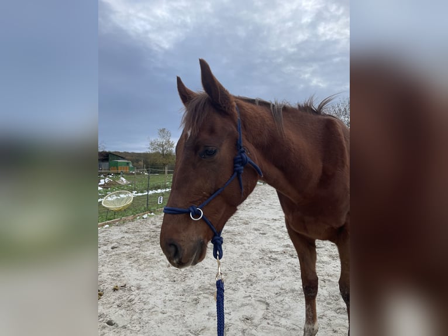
The blue rope halter seen at (238, 173) has a width of eleven inches.
Out of the blue rope halter seen at (238, 173) and the rope clip seen at (219, 271), the one that is bigger in person is the blue rope halter.
Seen from the camera, the rope clip seen at (219, 271) lies at a depth of thirty-nine inches.
From the viewpoint of this photo, the blue rope halter seen at (238, 173) is forty-one inches away.
